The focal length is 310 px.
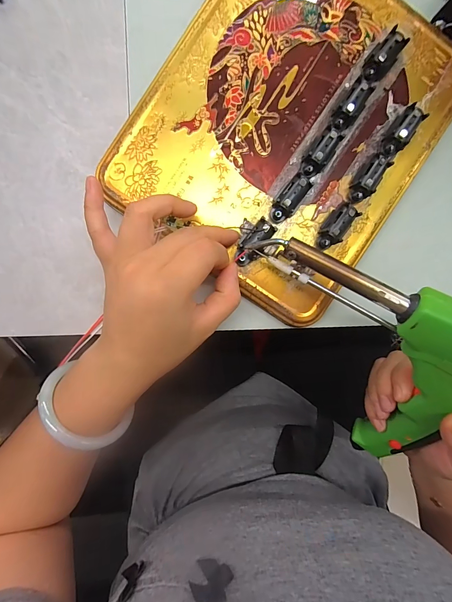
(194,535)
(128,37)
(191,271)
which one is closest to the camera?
(191,271)

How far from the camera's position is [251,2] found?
0.216 metres

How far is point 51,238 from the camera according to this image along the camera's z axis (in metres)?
0.229

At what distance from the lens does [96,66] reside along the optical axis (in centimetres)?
22.4

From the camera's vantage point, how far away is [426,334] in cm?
17.3

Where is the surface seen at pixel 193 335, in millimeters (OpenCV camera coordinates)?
(-20, 21, 191)

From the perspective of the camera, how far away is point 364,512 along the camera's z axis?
229 mm

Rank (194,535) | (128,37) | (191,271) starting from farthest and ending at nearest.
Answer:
(128,37), (194,535), (191,271)

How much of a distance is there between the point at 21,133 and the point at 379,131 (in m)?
0.261

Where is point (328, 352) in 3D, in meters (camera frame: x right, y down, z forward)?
(0.196, 0.097, 0.589)

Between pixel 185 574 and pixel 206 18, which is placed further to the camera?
pixel 206 18

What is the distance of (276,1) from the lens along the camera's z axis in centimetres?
21.7

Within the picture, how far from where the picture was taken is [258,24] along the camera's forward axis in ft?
0.712

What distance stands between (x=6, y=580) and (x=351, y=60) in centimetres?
41.7

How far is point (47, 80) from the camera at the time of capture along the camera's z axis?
0.222 meters

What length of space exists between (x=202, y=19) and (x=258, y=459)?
1.253ft

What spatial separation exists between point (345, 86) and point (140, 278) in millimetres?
203

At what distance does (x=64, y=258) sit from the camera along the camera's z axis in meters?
0.231

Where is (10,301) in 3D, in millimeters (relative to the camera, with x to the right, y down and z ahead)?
(-159, 0, 229)

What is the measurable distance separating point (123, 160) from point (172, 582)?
0.876 feet

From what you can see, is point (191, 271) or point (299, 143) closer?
point (191, 271)

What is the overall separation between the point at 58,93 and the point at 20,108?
0.095 feet
